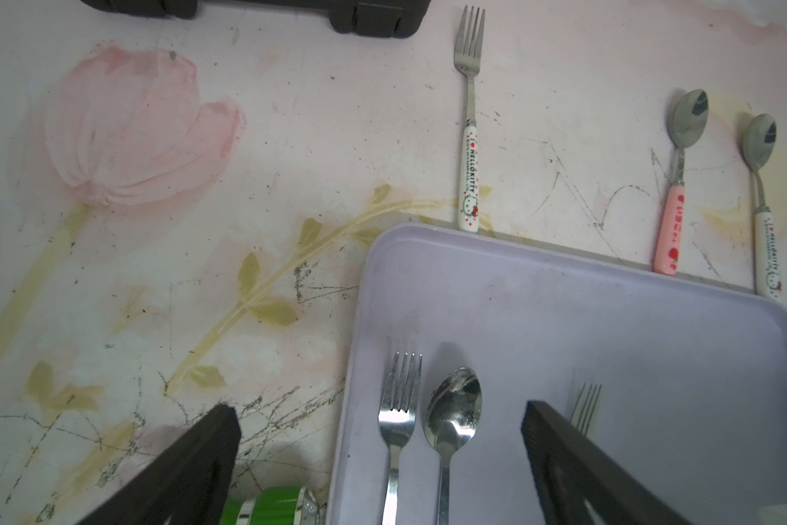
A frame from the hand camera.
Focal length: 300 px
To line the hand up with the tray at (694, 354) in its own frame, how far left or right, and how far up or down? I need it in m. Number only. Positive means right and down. [0.254, 0.092]
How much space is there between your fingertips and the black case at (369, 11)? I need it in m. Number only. 0.239
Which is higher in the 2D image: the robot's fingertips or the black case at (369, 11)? the black case at (369, 11)
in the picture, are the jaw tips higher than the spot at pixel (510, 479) yes
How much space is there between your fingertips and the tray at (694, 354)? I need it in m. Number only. 0.295
